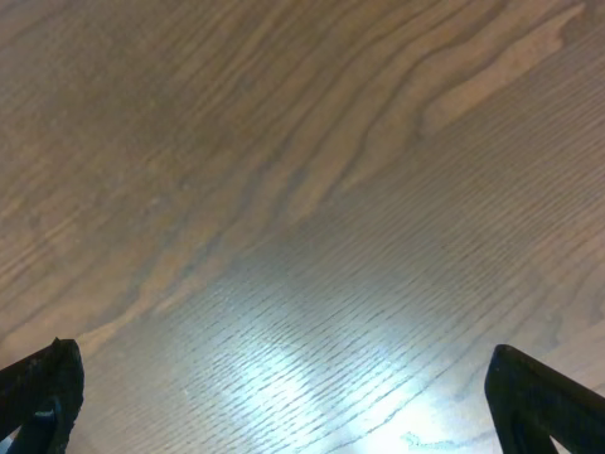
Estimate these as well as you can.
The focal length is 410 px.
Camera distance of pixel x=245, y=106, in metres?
0.262

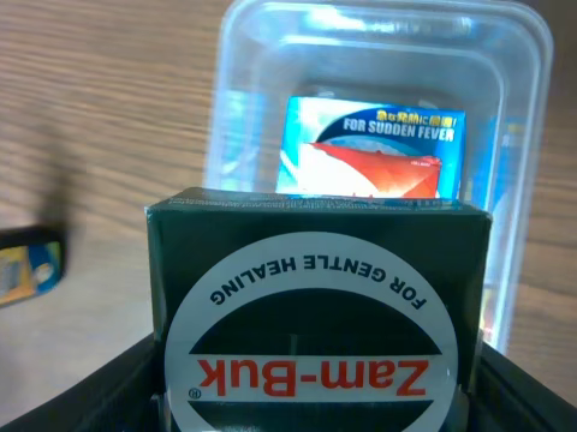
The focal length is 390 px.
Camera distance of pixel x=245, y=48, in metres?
0.264

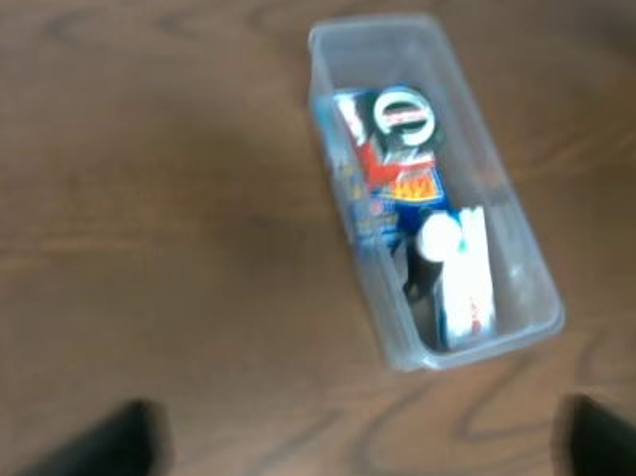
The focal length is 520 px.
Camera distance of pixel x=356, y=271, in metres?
0.490

